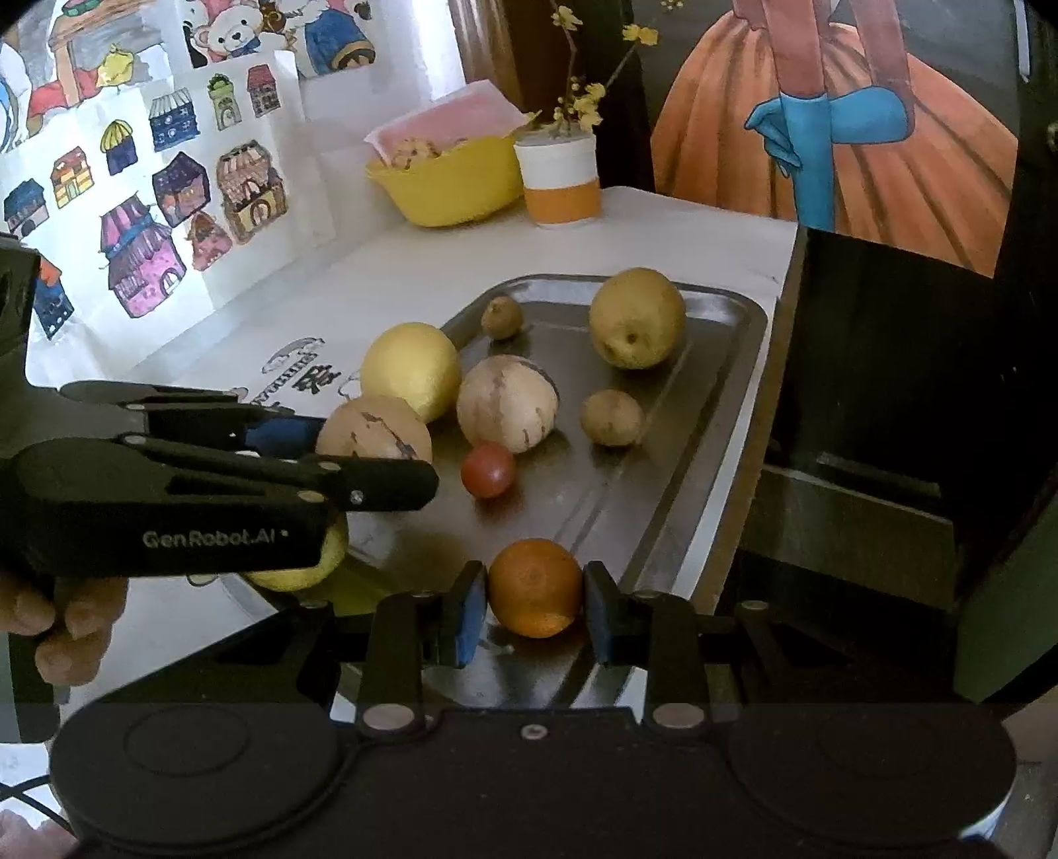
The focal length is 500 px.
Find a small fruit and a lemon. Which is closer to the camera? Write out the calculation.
Small fruit: pixel (534, 579), depth ≈ 13.6 cm
Lemon: pixel (299, 583), depth ≈ 17.6 cm
Depths: 13.6 < 17.6
Closer to the camera: small fruit
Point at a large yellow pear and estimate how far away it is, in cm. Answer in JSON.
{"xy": [637, 314], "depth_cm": 23.7}
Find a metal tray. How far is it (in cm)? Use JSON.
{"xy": [629, 508], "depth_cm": 20.4}
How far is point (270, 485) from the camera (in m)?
0.111
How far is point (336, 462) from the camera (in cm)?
14.6
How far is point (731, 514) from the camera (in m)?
0.192
